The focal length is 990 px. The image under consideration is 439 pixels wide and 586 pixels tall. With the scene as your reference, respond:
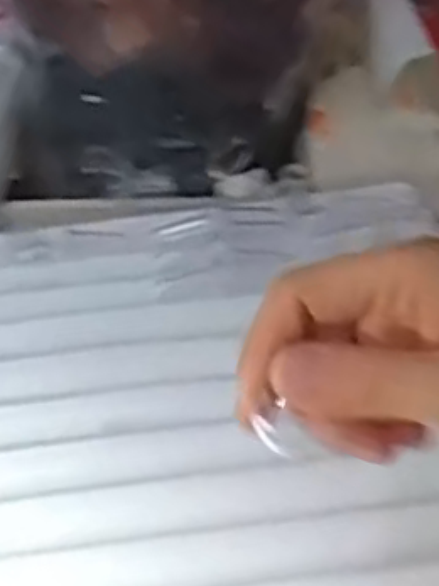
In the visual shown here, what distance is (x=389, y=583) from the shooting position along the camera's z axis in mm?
369

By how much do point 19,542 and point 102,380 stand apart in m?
0.090

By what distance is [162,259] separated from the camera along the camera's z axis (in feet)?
1.680

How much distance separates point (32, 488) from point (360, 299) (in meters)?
0.186

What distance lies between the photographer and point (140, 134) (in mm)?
570

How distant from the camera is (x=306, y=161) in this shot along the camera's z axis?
0.622 metres

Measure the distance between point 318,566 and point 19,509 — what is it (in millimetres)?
122

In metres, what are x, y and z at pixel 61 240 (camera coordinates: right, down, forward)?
(-0.084, -0.028, 0.525)

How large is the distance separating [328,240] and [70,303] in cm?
13.9

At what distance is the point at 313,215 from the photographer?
0.525 meters

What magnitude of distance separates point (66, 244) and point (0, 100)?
14.0cm

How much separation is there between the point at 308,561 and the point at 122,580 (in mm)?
72

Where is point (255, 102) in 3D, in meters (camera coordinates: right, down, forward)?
(0.021, -0.112, 0.581)

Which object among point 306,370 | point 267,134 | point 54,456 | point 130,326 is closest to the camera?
point 306,370

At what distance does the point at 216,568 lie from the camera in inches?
14.84

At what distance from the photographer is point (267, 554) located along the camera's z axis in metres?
0.381

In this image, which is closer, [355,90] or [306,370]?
[306,370]

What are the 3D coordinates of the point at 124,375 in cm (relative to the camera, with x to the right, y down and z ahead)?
(-4.4, 3.8, 45.3)

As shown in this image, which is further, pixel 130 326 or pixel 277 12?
pixel 277 12

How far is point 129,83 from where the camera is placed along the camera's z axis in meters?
0.542

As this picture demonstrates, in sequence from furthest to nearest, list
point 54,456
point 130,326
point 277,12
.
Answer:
point 277,12, point 130,326, point 54,456

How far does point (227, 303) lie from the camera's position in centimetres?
48.4

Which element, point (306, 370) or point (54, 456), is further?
point (54, 456)
